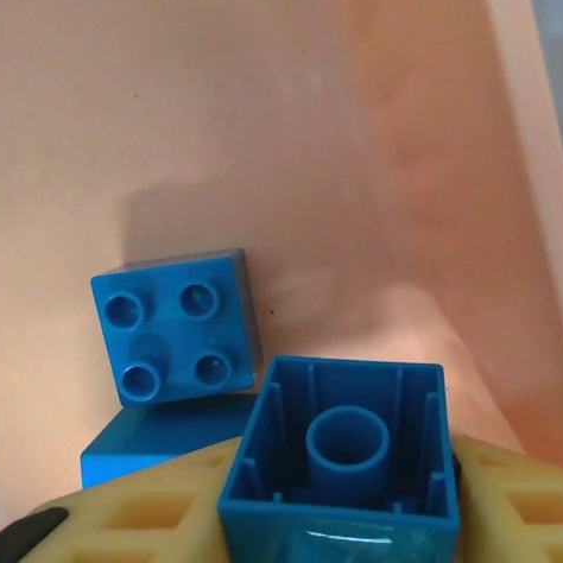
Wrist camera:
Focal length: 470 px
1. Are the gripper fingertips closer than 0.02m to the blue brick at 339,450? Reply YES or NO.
YES
